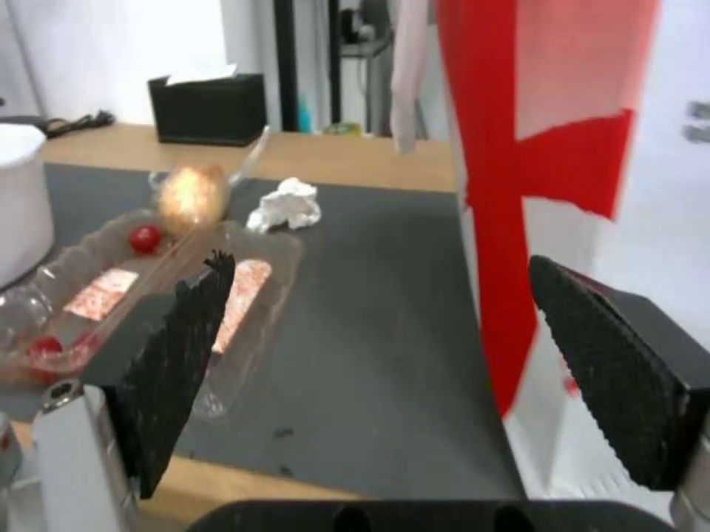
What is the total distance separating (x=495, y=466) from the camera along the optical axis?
224mm

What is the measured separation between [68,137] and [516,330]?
97.4cm

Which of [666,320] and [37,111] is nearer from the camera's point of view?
[666,320]

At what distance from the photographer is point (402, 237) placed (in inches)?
17.53

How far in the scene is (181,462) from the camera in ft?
0.743

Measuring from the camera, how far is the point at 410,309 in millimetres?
340

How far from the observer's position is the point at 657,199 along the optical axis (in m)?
0.132

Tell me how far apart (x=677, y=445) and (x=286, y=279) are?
13.05 inches

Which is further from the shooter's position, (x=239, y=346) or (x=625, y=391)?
(x=239, y=346)

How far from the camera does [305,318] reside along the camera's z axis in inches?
12.99

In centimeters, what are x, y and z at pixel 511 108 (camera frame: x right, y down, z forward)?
(7.3, -5.5, 16.8)

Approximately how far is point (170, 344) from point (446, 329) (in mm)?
265

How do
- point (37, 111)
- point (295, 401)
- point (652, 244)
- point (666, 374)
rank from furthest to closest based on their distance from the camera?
point (37, 111) → point (295, 401) → point (652, 244) → point (666, 374)

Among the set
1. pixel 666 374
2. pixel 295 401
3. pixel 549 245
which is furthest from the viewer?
pixel 295 401

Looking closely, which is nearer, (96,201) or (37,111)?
(96,201)

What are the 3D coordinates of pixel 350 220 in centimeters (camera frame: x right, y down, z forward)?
(-0.6, -4.3, 47.9)

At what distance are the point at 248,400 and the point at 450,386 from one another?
0.150 meters

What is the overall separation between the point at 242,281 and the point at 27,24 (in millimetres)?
956

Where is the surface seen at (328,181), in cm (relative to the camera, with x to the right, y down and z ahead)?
(-4.4, -10.0, 58.1)

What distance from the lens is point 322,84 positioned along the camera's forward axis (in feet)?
4.726

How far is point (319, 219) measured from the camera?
1.551ft

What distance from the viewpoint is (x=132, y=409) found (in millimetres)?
74
